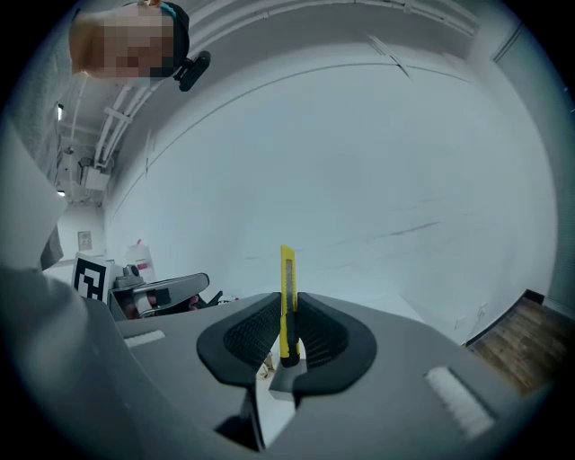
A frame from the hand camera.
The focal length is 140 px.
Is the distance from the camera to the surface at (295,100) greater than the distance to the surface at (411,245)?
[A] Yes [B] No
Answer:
A
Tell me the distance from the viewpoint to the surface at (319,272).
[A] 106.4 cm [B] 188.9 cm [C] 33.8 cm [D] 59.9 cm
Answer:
D
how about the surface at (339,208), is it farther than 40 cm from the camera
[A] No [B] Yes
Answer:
B
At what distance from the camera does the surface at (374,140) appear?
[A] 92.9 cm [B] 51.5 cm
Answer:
B
